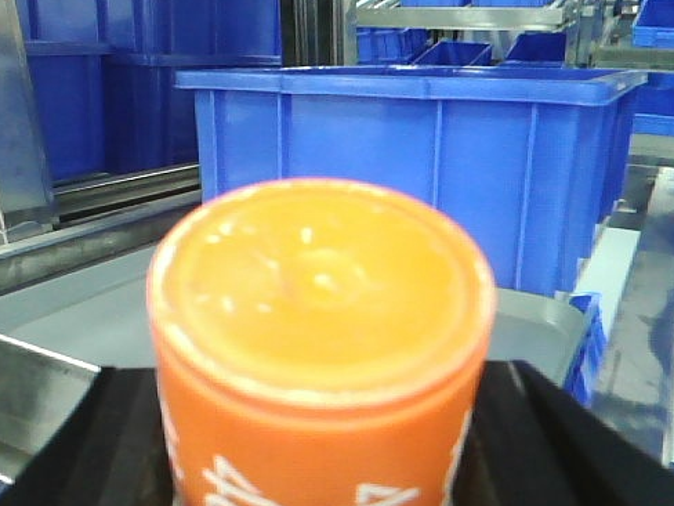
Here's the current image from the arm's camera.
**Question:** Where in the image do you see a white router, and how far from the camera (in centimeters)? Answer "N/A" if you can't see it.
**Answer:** N/A

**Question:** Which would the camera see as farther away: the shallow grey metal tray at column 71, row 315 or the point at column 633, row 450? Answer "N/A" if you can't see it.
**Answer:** the shallow grey metal tray at column 71, row 315

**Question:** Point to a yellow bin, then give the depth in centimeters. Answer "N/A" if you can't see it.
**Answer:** N/A

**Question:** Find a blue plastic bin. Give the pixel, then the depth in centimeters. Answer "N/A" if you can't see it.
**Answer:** column 415, row 150, 53 cm

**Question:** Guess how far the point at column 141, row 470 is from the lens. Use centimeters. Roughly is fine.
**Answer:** 8 cm

